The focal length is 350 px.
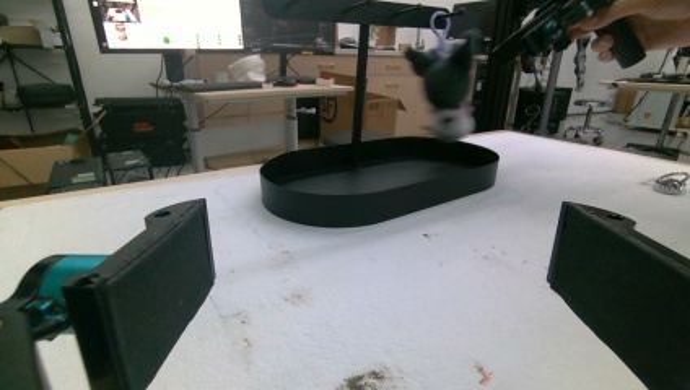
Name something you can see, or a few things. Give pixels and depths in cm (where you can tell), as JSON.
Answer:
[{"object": "toy", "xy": [443, 77], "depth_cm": 41.4}, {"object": "small metal ring", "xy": [671, 182]}, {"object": "tray", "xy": [383, 190]}]

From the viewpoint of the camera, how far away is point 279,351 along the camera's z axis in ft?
0.576

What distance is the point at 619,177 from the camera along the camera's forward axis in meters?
0.454

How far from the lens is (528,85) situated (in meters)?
3.668

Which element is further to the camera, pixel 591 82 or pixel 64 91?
pixel 591 82

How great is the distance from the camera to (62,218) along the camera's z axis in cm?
31.2

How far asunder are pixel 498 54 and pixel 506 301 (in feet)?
0.948

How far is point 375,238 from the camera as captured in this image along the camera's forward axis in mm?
289

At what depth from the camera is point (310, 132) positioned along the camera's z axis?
2.718m

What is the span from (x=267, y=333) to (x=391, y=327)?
0.219 ft

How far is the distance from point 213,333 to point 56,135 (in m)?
2.746

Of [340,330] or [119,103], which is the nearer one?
[340,330]

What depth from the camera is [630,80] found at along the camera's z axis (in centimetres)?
185.8

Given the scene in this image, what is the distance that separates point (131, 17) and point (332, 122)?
1.431 metres

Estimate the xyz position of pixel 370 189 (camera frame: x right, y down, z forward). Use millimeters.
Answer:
(27, -7, 392)

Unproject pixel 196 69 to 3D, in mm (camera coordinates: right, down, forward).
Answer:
(-742, -628, 1747)

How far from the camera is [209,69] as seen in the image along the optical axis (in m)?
1.784
